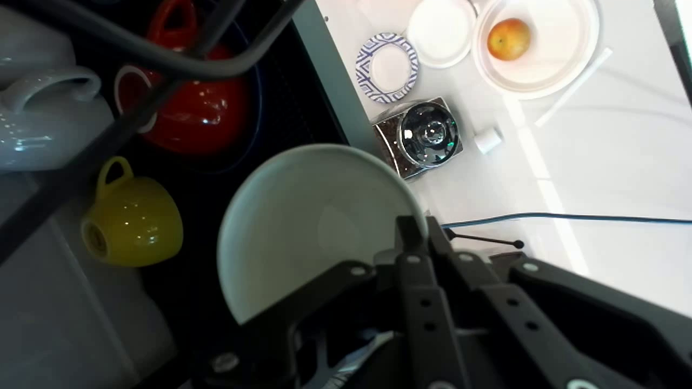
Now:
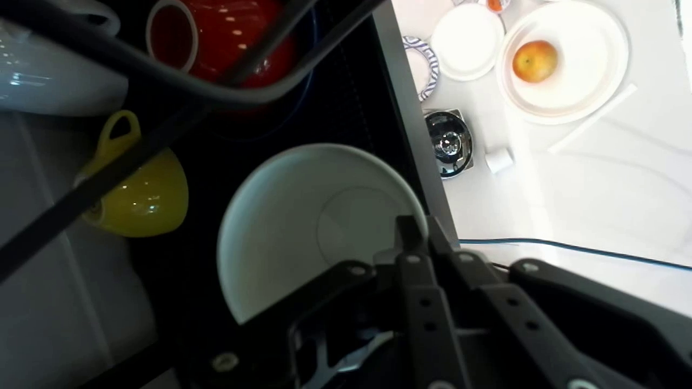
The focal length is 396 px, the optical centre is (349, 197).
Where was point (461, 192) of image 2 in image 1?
[456, 176]
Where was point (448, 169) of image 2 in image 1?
[441, 156]
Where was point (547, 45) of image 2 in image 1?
[518, 22]
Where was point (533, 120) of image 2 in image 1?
[515, 97]
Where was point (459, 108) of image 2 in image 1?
[442, 95]
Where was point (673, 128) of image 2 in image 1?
[654, 86]
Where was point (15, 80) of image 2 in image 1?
[19, 146]
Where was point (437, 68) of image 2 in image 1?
[416, 59]
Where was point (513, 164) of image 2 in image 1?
[502, 142]
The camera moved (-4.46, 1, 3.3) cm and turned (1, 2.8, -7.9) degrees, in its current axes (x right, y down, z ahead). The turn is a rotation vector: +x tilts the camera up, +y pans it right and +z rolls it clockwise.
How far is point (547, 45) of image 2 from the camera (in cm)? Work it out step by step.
Same point in image 1: (518, 22)
Lens distortion: small
With the camera's turn undone = (518, 22) rotated by (-1, -2.8, 7.9) degrees = (516, 56)
Parallax in x = 516 − 547 = -31 px
Pixels from centre = 516 − 349 = 167 px
Depth = (focal length × move right − pixels from centre × move ahead) ÷ parallax = (396 × (-4.46) − 167 × 3.3) ÷ (-31) = (-1766.16 − 551.1) ÷ (-31) = -2317.26 ÷ (-31) = 74.8 cm
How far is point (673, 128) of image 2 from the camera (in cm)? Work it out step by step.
Same point in image 1: (654, 86)
Lens distortion: small
With the camera's turn undone = (654, 86) rotated by (-1, -2.8, 7.9) degrees = (634, 137)
Parallax in x = 634 − 673 = -39 px
Pixels from centre = 634 − 349 = 285 px
Depth = (focal length × move right − pixels from centre × move ahead) ÷ parallax = (396 × (-4.46) − 285 × 3.3) ÷ (-39) = (-1766.16 − 940.5) ÷ (-39) = -2706.66 ÷ (-39) = 69.4 cm
